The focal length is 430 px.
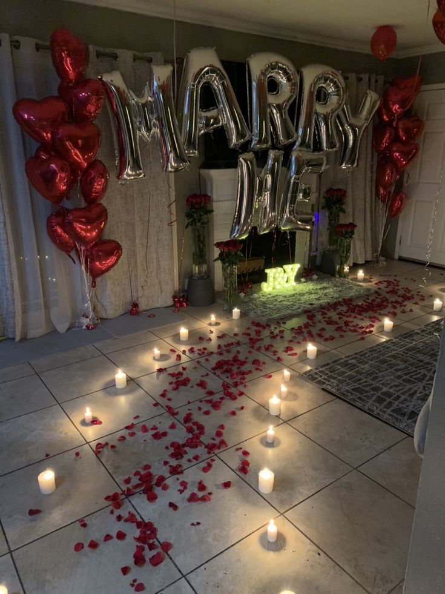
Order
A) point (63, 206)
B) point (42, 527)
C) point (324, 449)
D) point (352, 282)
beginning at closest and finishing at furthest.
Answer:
point (42, 527)
point (324, 449)
point (63, 206)
point (352, 282)

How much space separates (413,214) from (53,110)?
4302 mm

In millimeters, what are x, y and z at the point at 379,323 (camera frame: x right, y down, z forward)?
(1297, 219, 3564)

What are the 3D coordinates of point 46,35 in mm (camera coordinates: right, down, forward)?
(-1195, -1779, 2943)

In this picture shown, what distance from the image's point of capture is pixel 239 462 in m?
2.01

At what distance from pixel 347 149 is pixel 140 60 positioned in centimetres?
184

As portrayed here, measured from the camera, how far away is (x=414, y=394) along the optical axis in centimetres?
251

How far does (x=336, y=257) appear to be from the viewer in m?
4.81

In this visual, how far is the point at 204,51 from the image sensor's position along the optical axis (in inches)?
113

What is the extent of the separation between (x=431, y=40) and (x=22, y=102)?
13.3 ft

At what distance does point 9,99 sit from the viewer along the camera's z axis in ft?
9.38

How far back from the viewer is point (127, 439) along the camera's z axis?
216 cm

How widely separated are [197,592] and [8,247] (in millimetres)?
2526

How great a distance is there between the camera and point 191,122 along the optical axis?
9.81ft

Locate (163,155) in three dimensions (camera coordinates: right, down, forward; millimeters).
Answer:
(-403, -969, 2971)

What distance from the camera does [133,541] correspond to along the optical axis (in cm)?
160

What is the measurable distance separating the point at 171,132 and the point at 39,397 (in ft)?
6.17

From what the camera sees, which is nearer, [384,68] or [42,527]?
[42,527]

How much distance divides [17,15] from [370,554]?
11.7 ft

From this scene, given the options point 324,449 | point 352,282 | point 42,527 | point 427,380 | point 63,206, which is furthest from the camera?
point 352,282

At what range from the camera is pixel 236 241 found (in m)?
3.73

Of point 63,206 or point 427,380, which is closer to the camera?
point 427,380

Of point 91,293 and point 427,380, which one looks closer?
point 427,380
